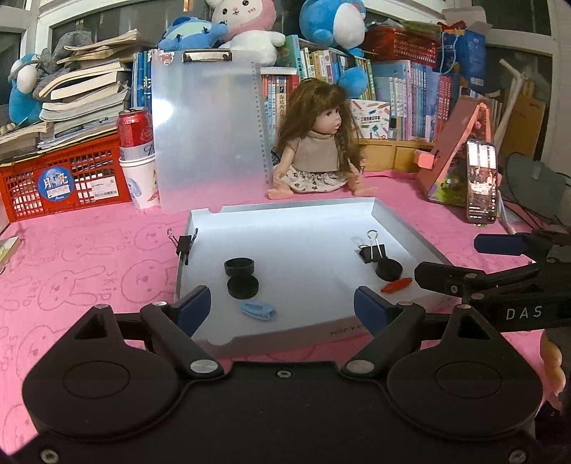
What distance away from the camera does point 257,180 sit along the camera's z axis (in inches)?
20.02

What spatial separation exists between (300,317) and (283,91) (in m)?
0.476

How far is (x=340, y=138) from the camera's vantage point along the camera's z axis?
520mm

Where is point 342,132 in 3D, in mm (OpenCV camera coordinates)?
(120, -189, 516)

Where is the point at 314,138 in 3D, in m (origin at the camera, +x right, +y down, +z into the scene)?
(0.061, -0.172, 0.508)

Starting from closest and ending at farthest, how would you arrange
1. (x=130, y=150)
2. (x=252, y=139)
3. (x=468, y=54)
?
(x=130, y=150) → (x=252, y=139) → (x=468, y=54)

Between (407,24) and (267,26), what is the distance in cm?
35.1

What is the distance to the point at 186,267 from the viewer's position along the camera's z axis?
0.295 meters

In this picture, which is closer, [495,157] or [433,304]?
[433,304]

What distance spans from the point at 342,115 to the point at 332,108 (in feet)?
0.137

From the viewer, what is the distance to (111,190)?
1.540 ft

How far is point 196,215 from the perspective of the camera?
1.246 ft

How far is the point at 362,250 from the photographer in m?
0.340

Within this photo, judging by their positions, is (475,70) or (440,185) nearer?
(440,185)

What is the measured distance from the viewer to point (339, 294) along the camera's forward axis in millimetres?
283

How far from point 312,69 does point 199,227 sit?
466 millimetres

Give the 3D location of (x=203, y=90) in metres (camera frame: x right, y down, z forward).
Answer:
(-0.157, -0.262, 0.458)

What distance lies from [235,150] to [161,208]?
0.178m

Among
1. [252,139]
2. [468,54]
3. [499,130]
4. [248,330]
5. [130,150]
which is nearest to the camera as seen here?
[248,330]

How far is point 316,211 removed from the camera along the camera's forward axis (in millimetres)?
421

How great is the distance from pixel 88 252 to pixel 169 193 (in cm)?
18.2

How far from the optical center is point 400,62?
0.580 metres

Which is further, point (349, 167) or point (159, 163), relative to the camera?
point (349, 167)
